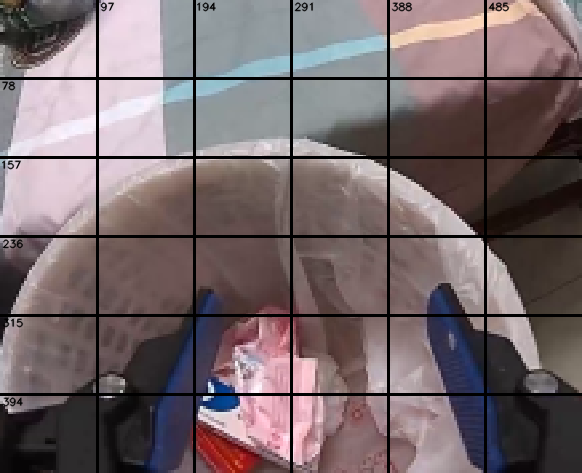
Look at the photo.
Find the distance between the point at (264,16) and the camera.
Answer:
About 12.0 in
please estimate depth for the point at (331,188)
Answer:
About 9.5 in
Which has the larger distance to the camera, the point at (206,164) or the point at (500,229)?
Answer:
The point at (500,229)
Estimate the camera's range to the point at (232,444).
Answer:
About 13.1 in
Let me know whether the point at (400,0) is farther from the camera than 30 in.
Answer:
No
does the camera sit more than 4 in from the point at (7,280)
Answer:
Yes
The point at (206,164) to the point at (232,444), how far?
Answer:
About 8.6 in
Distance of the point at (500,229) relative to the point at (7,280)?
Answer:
About 25.1 in
